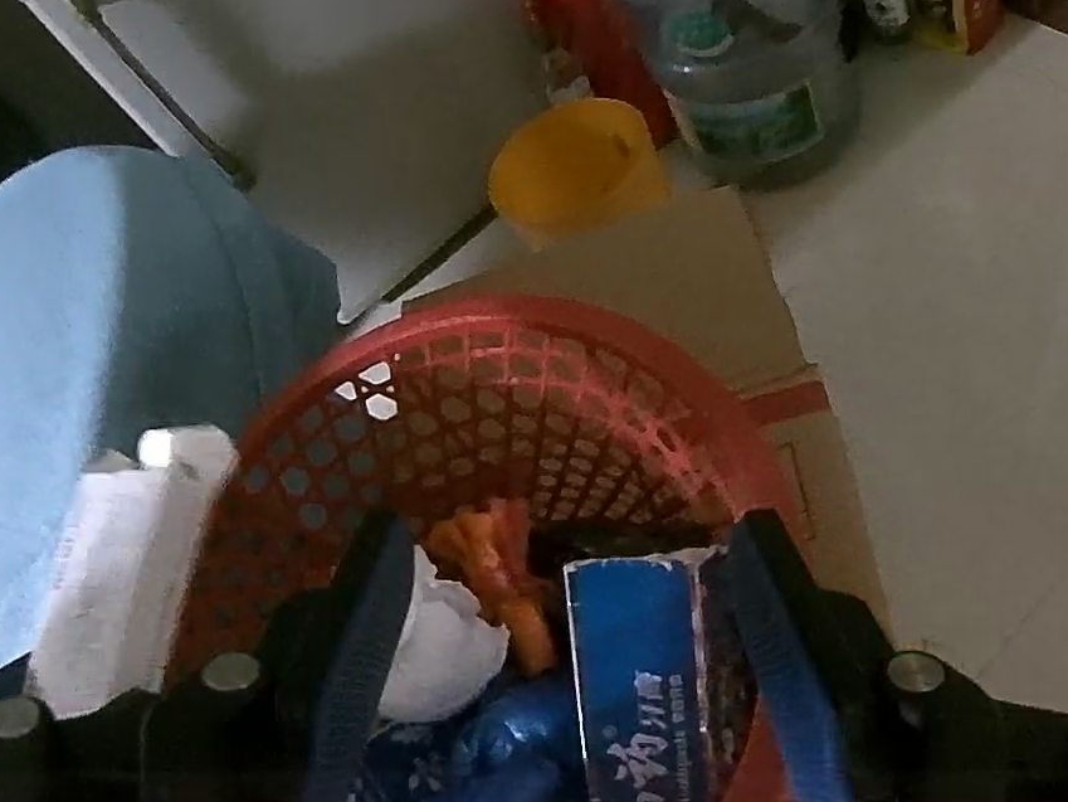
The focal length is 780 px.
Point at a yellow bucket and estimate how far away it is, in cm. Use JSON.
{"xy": [576, 176], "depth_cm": 91.7}
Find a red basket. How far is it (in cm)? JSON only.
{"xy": [677, 372], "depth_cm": 24.0}
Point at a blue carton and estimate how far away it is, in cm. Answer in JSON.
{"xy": [639, 693], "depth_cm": 21.9}
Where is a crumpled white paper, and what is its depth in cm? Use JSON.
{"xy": [444, 649], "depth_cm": 24.8}
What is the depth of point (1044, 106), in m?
0.879
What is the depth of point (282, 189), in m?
0.972
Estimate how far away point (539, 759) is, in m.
0.226
